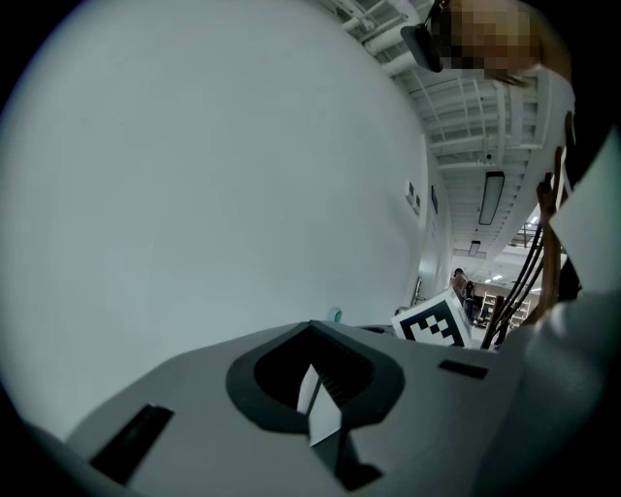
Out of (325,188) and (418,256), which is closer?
(325,188)

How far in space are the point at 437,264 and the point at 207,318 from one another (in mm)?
1636

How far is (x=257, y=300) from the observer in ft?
0.73

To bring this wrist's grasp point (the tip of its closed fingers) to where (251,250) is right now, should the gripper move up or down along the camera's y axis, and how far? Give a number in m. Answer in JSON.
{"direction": "up", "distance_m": 0.049}

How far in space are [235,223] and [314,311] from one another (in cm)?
22.9

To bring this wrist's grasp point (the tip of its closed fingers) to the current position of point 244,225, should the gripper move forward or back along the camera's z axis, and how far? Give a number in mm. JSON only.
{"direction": "forward", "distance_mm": 93}

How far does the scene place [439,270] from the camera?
1226 mm

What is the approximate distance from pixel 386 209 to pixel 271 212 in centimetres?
40.1

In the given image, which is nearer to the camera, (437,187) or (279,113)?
(279,113)

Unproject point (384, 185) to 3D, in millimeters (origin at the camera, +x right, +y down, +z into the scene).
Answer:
(248, -212, 445)

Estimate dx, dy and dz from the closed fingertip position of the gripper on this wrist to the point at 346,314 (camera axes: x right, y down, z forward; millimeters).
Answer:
(86, 122, 255)

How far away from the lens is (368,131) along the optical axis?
38.3 centimetres

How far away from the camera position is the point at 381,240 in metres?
0.45

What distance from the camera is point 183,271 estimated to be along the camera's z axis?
0.501ft

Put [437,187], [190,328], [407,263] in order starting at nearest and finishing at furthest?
[190,328], [407,263], [437,187]

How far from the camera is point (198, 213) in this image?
16.2 centimetres

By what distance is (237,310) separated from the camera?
0.20m

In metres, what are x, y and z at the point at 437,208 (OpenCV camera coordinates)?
(1.106, -0.354, 1.034)

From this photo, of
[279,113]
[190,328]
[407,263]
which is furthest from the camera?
[407,263]

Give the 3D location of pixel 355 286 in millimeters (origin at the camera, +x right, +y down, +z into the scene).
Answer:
(118, 103, 376)

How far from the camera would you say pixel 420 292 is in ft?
2.69

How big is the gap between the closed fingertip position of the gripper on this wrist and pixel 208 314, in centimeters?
17.2

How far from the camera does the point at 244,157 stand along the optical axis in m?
0.19

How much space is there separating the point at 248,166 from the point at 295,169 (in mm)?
85

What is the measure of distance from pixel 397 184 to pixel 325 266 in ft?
1.54

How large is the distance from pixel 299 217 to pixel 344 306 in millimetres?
251
